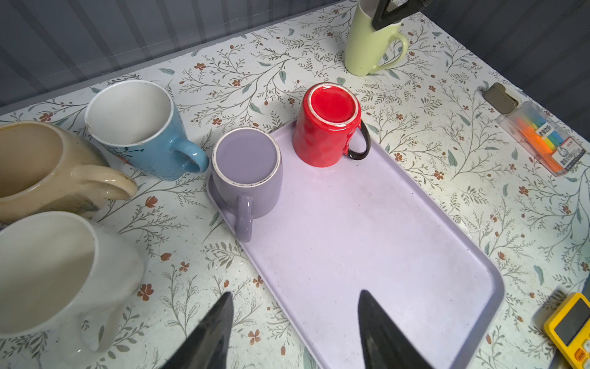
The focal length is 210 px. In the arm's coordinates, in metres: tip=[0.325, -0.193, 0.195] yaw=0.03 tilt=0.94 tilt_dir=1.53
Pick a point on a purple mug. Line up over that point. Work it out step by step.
Purple mug: pixel (246, 160)
Spot straight below the gripper: (279, 300)
Gap right in the image ~ -0.042 m
Gap up in the image ~ 0.128 m
Image right, in the arm's axes = (cos(yaw), sin(yaw)) = (cos(0.03), sin(0.03)) = (1.000, 0.030)
Image up, in the arm's axes = (-sin(yaw), cos(yaw)) = (-0.030, 1.000)
Move = gap right * image right + gap up * image up = -0.042 * (1.000, 0.030) + 0.128 * (-0.030, 1.000) = (-0.046, 0.127) m
Target = tip + move = (0.325, -0.193) + (-0.046, 0.127) = (0.279, -0.066) m
Distance to move = sqrt((-0.046)**2 + 0.127**2) = 0.135 m
Lined up before moving (within 0.02 m)? 0.135 >= 0.02, so no
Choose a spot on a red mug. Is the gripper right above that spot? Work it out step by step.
Red mug: pixel (328, 119)
Spot straight below the gripper: (279, 300)
Gap right in the image ~ 0.056 m
Gap up in the image ~ 0.191 m
Image right, in the arm's axes = (cos(yaw), sin(yaw)) = (cos(0.03), sin(0.03)) = (1.000, 0.030)
Image up, in the arm's axes = (-sin(yaw), cos(yaw)) = (-0.030, 1.000)
Move = gap right * image right + gap up * image up = 0.056 * (1.000, 0.030) + 0.191 * (-0.030, 1.000) = (0.050, 0.193) m
Target = tip + move = (0.325, -0.193) + (0.050, 0.193) = (0.375, 0.000) m
Distance to move = sqrt(0.050**2 + 0.193**2) = 0.199 m
Lined up (within 0.02 m)? 0.199 >= 0.02, so no
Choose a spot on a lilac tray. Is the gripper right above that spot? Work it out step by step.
Lilac tray: pixel (355, 231)
Spot straight below the gripper: (279, 300)
Gap right in the image ~ 0.108 m
Gap up in the image ~ 0.081 m
Image right, in the arm's axes = (cos(yaw), sin(yaw)) = (cos(0.03), sin(0.03)) = (1.000, 0.030)
Image up, in the arm's axes = (-sin(yaw), cos(yaw)) = (-0.030, 1.000)
Move = gap right * image right + gap up * image up = 0.108 * (1.000, 0.030) + 0.081 * (-0.030, 1.000) = (0.106, 0.084) m
Target = tip + move = (0.325, -0.193) + (0.106, 0.084) = (0.431, -0.109) m
Distance to move = sqrt(0.106**2 + 0.084**2) = 0.135 m
Lined up (within 0.02 m)? 0.135 >= 0.02, so no
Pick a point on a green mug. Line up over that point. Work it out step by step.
Green mug: pixel (367, 42)
Spot straight below the gripper: (279, 300)
Gap right in the image ~ 0.144 m
Gap up in the image ~ 0.379 m
Image right, in the arm's axes = (cos(yaw), sin(yaw)) = (cos(0.03), sin(0.03)) = (1.000, 0.030)
Image up, in the arm's axes = (-sin(yaw), cos(yaw)) = (-0.030, 1.000)
Move = gap right * image right + gap up * image up = 0.144 * (1.000, 0.030) + 0.379 * (-0.030, 1.000) = (0.133, 0.383) m
Target = tip + move = (0.325, -0.193) + (0.133, 0.383) = (0.458, 0.190) m
Distance to move = sqrt(0.133**2 + 0.383**2) = 0.405 m
Lined up before moving (within 0.02 m)? 0.405 >= 0.02, so no
